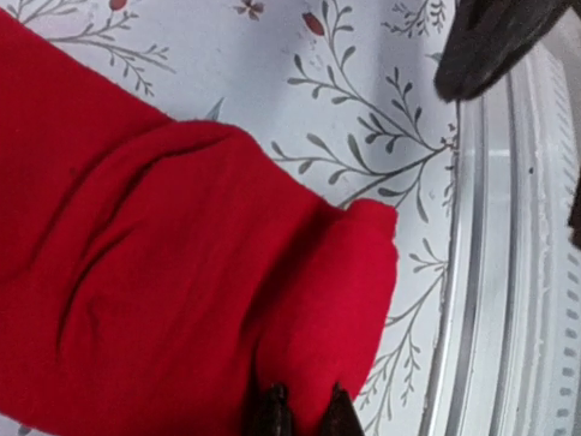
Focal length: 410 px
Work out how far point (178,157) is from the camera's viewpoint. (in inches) Seen from the camera, point (178,157) lies at a depth of 3.6 inches.
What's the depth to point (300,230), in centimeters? The estimated depth of point (300,230) from the camera is 10.7 centimeters.
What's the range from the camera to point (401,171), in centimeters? The estimated depth of point (401,171) from the camera is 14.4 centimeters.
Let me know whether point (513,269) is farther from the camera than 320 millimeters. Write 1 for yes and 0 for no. 0
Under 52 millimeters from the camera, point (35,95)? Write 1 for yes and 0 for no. 0
